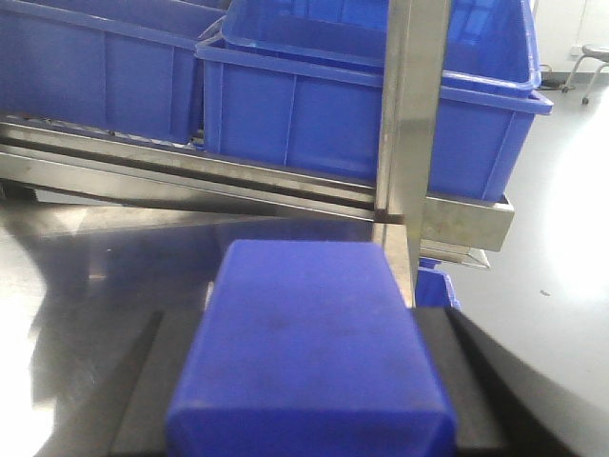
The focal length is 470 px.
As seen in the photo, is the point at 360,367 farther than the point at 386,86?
No

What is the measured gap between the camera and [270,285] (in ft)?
0.330

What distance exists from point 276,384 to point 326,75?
0.550 meters

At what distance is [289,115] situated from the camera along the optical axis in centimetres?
63.4

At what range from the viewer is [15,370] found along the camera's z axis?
1.240ft

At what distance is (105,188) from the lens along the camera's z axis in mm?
654

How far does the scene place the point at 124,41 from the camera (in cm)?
66.7

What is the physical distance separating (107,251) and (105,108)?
275 mm

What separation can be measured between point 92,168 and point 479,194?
1.717 feet

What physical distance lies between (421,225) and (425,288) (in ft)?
2.105

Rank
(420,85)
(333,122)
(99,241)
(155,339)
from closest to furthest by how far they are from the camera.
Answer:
(155,339)
(420,85)
(99,241)
(333,122)

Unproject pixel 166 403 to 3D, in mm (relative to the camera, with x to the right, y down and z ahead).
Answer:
(-24, 32, 81)

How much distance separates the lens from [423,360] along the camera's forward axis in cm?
7.8

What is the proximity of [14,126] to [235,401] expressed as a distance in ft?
2.365

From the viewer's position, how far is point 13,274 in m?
0.496

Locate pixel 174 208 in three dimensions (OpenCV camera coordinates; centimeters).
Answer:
(-18.2, -0.5, 65.9)

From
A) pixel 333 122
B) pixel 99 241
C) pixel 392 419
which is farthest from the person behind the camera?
pixel 333 122

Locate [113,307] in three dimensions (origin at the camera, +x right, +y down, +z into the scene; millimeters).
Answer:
(-183, 90, 452)

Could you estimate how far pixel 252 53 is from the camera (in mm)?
604

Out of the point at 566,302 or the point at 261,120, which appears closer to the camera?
the point at 261,120

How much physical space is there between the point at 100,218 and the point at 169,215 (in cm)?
8.7

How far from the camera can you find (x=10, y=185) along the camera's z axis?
2.216 feet
